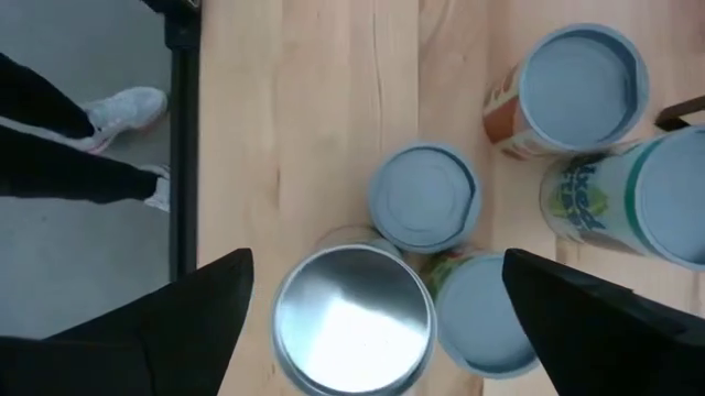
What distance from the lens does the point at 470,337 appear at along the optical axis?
18.6 centimetres

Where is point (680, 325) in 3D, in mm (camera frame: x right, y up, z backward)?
(57, -21, -61)

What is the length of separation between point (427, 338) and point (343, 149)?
0.449ft

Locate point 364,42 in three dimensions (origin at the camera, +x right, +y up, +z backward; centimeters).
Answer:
(0.9, 10.7, -23.9)

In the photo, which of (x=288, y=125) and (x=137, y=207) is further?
(x=137, y=207)

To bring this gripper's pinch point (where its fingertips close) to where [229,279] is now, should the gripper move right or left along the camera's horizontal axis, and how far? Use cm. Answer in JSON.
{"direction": "left", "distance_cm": 4.0}

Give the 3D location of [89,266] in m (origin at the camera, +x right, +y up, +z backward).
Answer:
(-0.756, -0.191, -1.029)

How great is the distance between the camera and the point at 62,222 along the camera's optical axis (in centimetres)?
103.3

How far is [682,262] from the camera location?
0.153 metres

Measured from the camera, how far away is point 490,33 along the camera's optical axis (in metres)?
0.237

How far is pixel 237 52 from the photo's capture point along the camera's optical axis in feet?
0.794

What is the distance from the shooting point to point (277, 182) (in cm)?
24.1

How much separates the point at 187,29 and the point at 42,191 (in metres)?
0.659

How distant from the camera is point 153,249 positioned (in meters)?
1.021

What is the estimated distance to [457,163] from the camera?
0.692 feet

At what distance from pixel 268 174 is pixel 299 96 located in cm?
5.7

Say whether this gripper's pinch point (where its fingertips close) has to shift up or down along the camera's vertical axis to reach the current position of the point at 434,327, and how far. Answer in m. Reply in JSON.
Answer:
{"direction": "down", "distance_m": 0.032}

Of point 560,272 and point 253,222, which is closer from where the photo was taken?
point 560,272

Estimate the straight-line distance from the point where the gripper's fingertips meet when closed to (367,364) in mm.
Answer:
58

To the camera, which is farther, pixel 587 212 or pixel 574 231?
pixel 574 231

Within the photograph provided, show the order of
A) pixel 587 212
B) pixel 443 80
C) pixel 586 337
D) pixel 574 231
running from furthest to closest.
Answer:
pixel 443 80, pixel 574 231, pixel 587 212, pixel 586 337

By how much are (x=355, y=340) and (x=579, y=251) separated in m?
0.178

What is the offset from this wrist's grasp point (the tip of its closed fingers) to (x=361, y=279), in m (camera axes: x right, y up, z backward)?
(-0.006, -0.013, -0.034)

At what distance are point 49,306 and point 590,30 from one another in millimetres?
1376

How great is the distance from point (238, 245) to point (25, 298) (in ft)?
3.970

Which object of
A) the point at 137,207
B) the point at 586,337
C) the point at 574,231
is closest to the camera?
the point at 586,337

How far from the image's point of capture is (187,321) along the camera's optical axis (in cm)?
7.1
